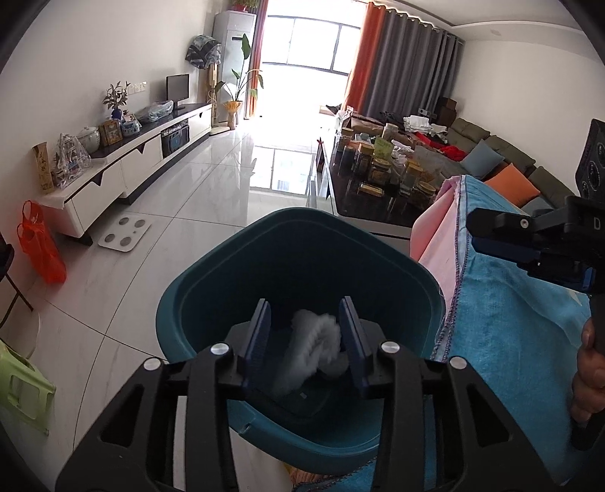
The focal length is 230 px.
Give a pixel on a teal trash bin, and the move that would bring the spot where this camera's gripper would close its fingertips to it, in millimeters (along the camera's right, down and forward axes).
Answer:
(287,223), offset (-17, -55, 97)

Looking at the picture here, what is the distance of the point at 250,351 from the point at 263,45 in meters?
3.700

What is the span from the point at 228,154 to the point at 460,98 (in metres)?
3.278

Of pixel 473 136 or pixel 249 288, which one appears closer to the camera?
pixel 249 288

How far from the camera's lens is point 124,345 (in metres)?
0.607

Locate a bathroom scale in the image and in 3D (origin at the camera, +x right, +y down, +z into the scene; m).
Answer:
(125, 233), at (-0.994, -0.062, 1.012)

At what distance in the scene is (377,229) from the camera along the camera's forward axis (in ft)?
2.480

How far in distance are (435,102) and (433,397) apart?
12.897ft

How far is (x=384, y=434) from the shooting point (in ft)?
0.146

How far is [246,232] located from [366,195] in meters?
0.770

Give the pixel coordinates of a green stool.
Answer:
[19, 385]

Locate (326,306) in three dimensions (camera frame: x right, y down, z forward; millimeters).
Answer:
(26, 75, 273)

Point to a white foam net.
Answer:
[313,347]

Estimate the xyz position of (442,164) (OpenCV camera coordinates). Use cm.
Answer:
(65.4, -38.1, 92.0)

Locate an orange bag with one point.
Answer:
(41, 249)

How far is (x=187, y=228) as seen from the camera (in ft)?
3.785

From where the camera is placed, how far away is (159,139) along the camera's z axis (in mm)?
1346

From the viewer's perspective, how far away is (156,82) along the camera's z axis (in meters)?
1.391

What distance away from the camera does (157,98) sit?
150.6 centimetres

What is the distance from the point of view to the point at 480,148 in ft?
5.332

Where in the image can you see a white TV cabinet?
(125,166)

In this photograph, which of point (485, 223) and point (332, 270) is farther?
point (332, 270)

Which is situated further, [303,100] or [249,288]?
[303,100]
